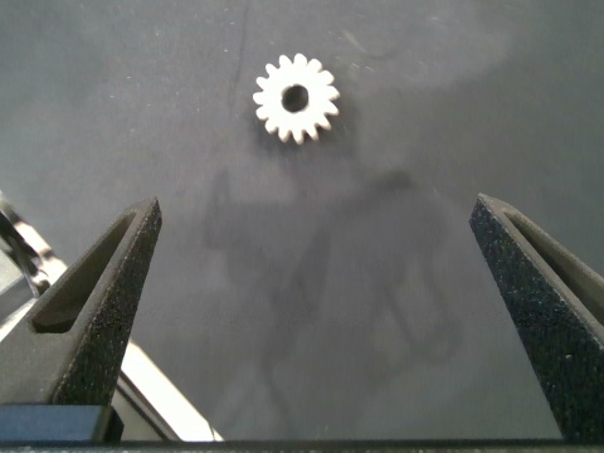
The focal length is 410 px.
Who's closer to the camera, the smaller gear at (296,97) or the surface at (84,306)? Reply in plain English. the surface at (84,306)
Depth order question: does the surface at (136,253) come after the surface at (389,302) going away from the camera? No.
I'm wondering how far the surface at (389,302) is from the smaller gear at (296,97). No need to be exact. Reply in plain English. Around 14 centimeters.
Let me check the distance from the surface at (136,253) to the surface at (170,61). No need to be exact. Reply in plain English. Straight line: 17 centimeters.
